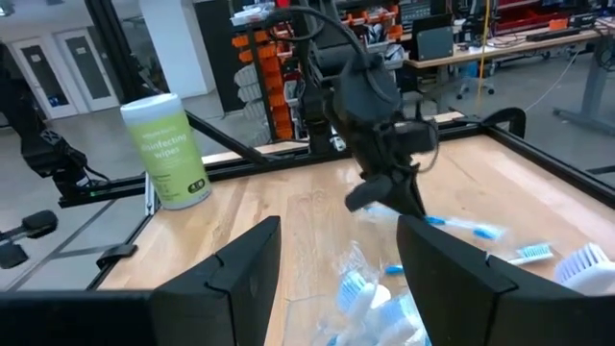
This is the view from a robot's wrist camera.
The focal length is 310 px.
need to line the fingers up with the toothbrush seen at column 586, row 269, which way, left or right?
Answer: right
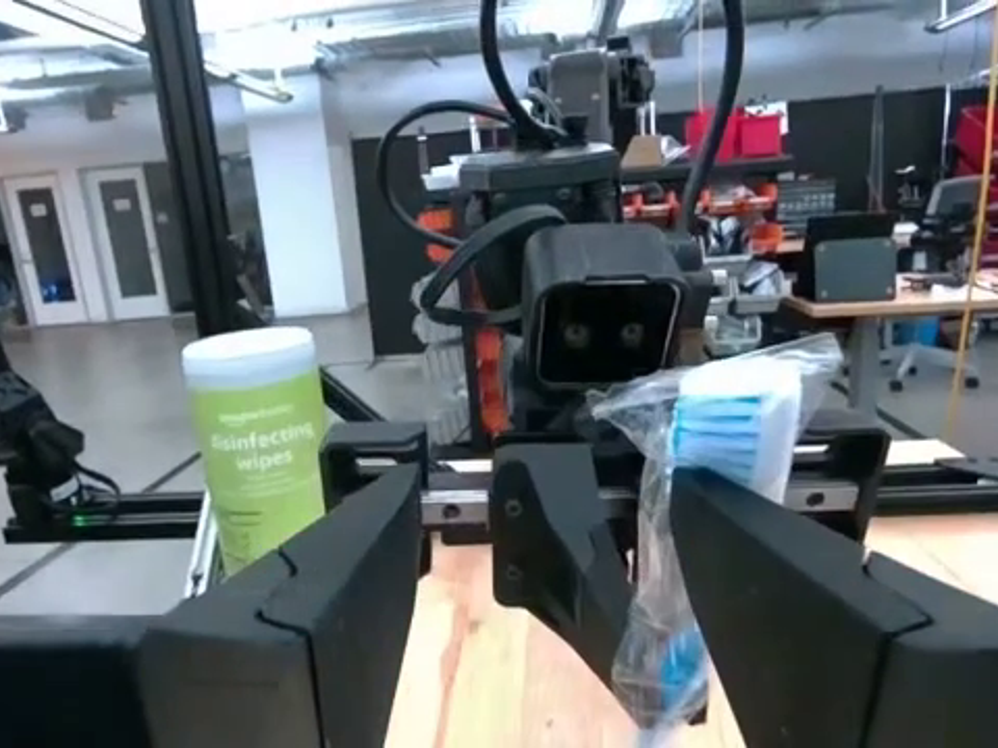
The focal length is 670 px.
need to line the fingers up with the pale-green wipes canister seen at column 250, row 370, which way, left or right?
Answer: left
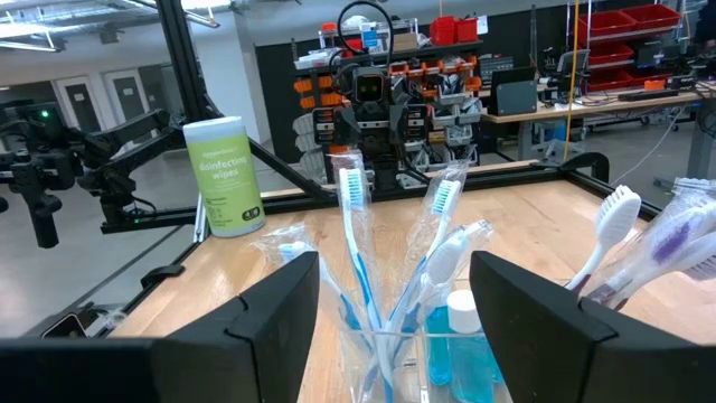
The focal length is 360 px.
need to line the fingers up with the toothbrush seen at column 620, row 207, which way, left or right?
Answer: right
